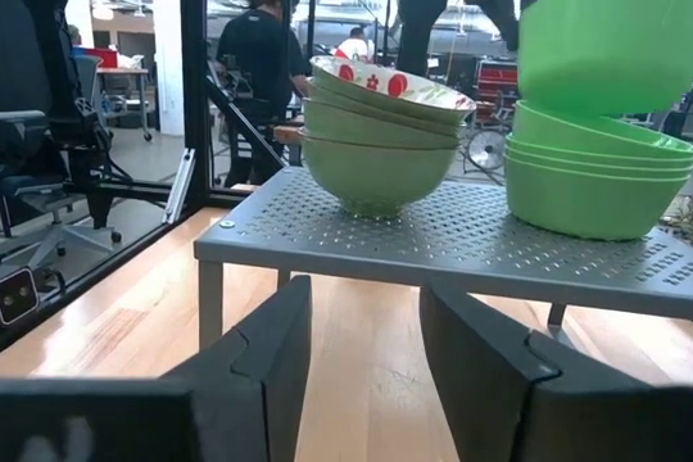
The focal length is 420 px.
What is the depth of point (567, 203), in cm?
28.9
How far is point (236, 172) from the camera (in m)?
0.922
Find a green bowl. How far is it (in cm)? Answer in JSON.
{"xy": [585, 205], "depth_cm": 28.0}
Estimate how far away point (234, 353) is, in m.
0.067
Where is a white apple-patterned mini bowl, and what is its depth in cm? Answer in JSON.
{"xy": [397, 100], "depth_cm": 26.4}
